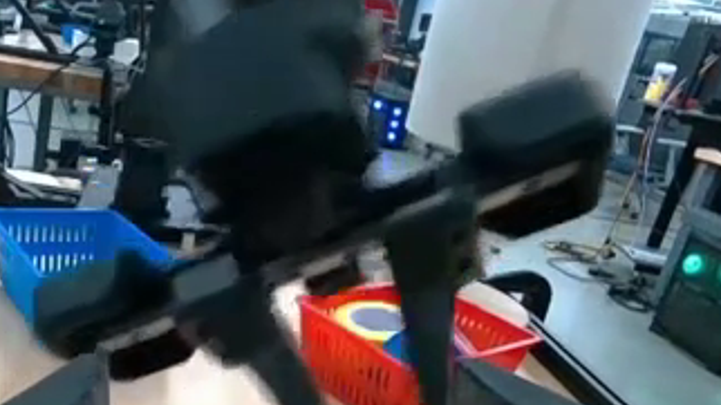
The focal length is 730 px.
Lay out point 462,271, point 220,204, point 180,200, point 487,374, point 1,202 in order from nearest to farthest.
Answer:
1. point 487,374
2. point 220,204
3. point 462,271
4. point 1,202
5. point 180,200

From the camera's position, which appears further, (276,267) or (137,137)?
(137,137)

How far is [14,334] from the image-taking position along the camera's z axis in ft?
1.506

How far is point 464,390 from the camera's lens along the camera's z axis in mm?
103

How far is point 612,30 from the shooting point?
56.3 centimetres

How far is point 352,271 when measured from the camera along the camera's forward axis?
249 mm

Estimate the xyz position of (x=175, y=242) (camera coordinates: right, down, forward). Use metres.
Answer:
(-0.184, 0.039, 0.705)

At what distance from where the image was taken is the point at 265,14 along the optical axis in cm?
19.4

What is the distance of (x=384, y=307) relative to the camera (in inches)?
21.01

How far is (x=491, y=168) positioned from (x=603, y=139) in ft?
0.101

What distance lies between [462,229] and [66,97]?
1.830 m

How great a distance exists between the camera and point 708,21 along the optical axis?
3999mm

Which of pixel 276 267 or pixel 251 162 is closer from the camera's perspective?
pixel 251 162

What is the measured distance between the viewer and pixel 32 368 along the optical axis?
425mm

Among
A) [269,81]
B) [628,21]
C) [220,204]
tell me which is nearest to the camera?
[269,81]

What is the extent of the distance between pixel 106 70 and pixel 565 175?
5.866ft

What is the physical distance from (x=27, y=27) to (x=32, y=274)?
1911 millimetres

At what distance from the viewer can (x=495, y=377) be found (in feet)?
0.323

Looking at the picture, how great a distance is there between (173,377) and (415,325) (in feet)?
0.936

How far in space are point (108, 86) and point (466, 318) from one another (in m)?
1.461

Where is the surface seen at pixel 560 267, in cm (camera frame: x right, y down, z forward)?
(104.3, 35.9, 415.4)

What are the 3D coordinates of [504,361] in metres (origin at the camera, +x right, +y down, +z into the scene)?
(0.096, 0.109, 0.516)

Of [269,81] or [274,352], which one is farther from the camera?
[274,352]
